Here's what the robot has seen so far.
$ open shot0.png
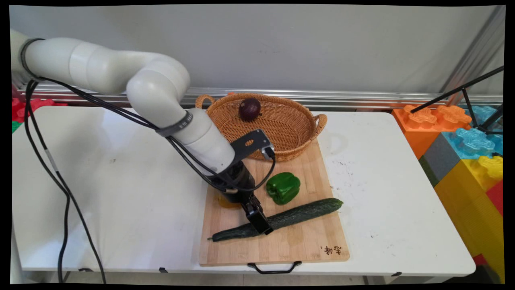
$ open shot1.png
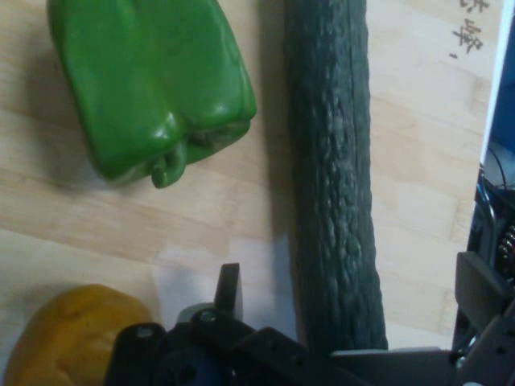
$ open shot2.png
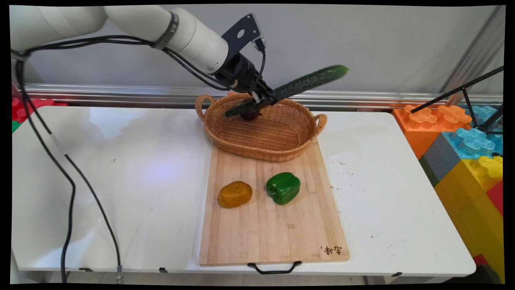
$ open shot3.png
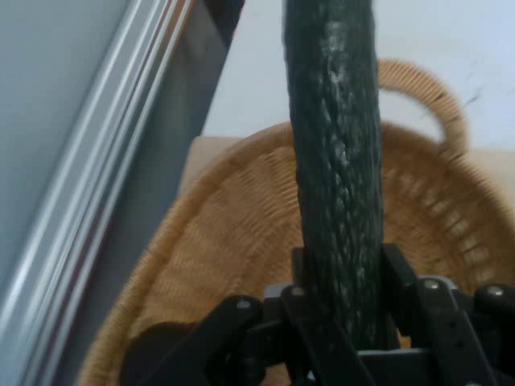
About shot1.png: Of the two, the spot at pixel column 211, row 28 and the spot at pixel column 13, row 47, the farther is the spot at pixel column 13, row 47.
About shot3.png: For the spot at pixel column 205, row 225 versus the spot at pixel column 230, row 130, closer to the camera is the spot at pixel column 205, row 225.
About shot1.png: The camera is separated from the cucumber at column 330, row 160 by 8.4 inches.
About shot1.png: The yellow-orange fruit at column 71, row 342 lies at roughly 6.5 inches from the camera.
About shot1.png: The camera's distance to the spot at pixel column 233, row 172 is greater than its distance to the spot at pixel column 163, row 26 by 2.4 inches.
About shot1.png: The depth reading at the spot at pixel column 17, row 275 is 8.0 inches.
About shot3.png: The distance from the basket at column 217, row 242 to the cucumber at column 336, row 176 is 10.4 inches.
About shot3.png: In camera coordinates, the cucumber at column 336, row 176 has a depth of 5.9 inches.
